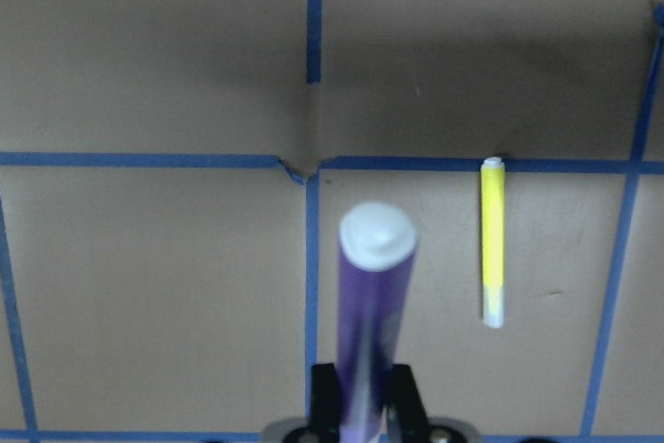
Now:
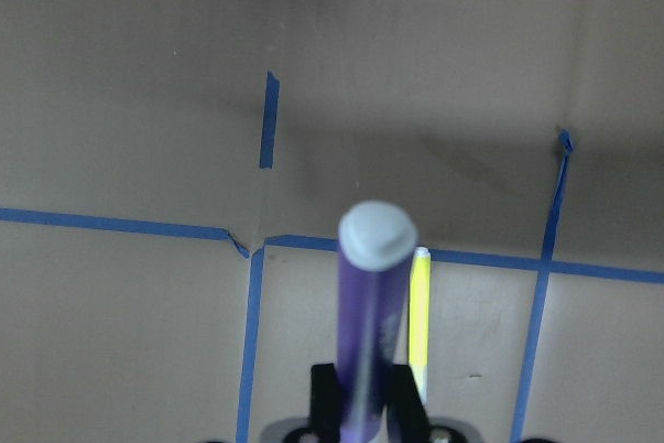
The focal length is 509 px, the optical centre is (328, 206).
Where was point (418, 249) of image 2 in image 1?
[490, 160]
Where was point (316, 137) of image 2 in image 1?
[368, 41]
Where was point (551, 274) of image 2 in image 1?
[641, 177]
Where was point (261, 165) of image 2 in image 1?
[308, 80]
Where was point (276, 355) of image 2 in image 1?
hidden
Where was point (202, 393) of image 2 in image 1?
[267, 328]
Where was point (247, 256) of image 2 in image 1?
[301, 182]
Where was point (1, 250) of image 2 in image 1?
[44, 197]
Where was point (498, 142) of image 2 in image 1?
[579, 28]
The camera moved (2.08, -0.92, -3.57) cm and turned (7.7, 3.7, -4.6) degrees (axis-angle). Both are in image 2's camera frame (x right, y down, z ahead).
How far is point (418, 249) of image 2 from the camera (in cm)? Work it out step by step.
Same point in image 1: (490, 160)
Lens distortion: small
Without the rotation = (490, 160) rotated by (-7.7, -3.7, 4.6) degrees = (455, 240)
Parallax in x = 455 − 418 = 37 px
Pixels from centre = 455 − 328 = 127 px
Depth = (focal length × move right − pixels from centre × move ahead) ÷ parallax = (509 × 2.08 − 127 × (-3.57)) ÷ 37 = (1058.72 − (-453.39)) ÷ 37 = 1512.11 ÷ 37 = 40.9 cm
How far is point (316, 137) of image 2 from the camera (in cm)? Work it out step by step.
Same point in image 1: (368, 41)
Lens distortion: small
Without the rotation = (368, 41) rotated by (-7.7, -3.7, 4.6) degrees = (344, 117)
Parallax in x = 344 − 316 = 28 px
Pixels from centre = 344 − 328 = 16 px
Depth = (focal length × move right − pixels from centre × move ahead) ÷ parallax = (509 × 2.08 − 16 × (-3.57)) ÷ 28 = (1058.72 − (-57.12)) ÷ 28 = 1115.84 ÷ 28 = 39.9 cm
